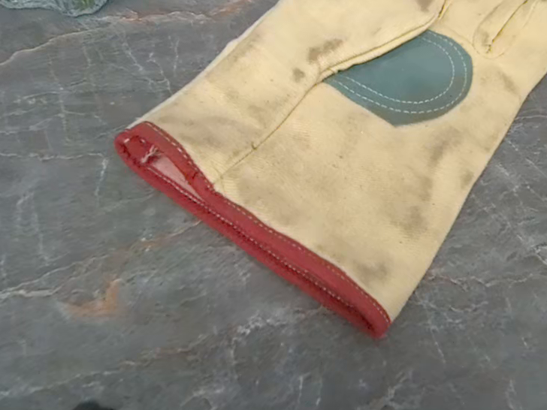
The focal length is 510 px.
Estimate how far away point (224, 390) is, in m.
0.160
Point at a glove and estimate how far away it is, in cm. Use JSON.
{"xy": [334, 181], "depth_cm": 19.7}
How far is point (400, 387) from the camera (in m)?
0.165
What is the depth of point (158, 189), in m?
0.203
